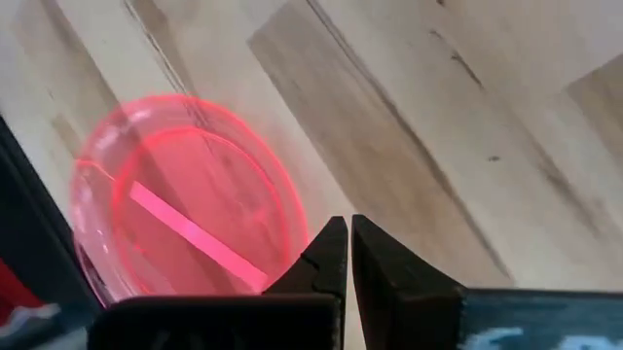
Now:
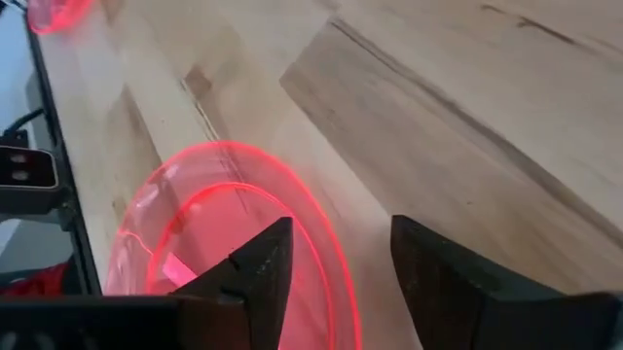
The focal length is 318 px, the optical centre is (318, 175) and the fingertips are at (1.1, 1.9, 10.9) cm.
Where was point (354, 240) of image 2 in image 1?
[307, 192]
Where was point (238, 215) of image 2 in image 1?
[206, 158]
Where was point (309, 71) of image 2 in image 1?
[277, 40]
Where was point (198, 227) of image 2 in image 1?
[162, 161]
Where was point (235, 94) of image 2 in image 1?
[196, 39]
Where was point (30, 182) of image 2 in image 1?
out of view
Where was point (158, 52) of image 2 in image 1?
out of view
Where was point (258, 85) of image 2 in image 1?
[223, 38]
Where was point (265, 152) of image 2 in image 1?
[233, 113]
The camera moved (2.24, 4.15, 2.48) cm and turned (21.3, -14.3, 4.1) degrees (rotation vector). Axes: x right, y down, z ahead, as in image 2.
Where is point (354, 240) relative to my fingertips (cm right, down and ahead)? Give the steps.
Same point in image 1: (307, 192)
Lens distortion: small
Corrected for the turn = (307, 192) rotated by (-21.3, 14.3, -4.1) degrees = (397, 319)
Parallax in y = 319 - 240 = 79 px
Pixels from centre = 319 - 175 = 144 px
Depth = (focal length × move down - pixels from centre × move ahead) / parallax = (318 × 4.15 - 144 × 2.48) / 79 = (1319.7 - 357.12) / 79 = 962.58 / 79 = 12.2 cm
Right of the camera = (x - centre x) × depth / focal length = (354 - 318) × 12.2 / 318 = 1.4 cm
Down from the camera = (y - centre y) × depth / focal length = (240 - 175) × 12.2 / 318 = 2.5 cm
From the fingertips = (right, down, depth) - fingertips = (1.4, 2.5, 12.2) - (1.1, 1.9, 10.9) = (0.3, 0.6, 1.3) cm
Between the fingers? maybe
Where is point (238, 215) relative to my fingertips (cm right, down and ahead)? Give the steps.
Same point in image 1: (206, 158)
Lens distortion: small
Corrected for the turn = (206, 158) rotated by (-21.3, 14.3, -4.1) degrees = (290, 283)
Parallax in y = 283 - 215 = 68 px
Pixels from centre = 283 - 175 = 108 px
Depth = (focal length × move down - pixels from centre × move ahead) / parallax = (318 × 4.15 - 108 × 2.48) / 68 = (1319.7 - 267.84) / 68 = 1051.86 / 68 = 15.5 cm
Right of the camera = (x - centre x) × depth / focal length = (238 - 318) × 15.5 / 318 = -3.9 cm
Down from the camera = (y - centre y) × depth / focal length = (215 - 175) × 15.5 / 318 = 1.9 cm
From the fingertips = (right, down, depth) - fingertips = (-3.9, 1.9, 15.5) - (1.1, 1.9, 10.9) = (-5.0, 0.0, 4.6) cm
Between the fingers? no
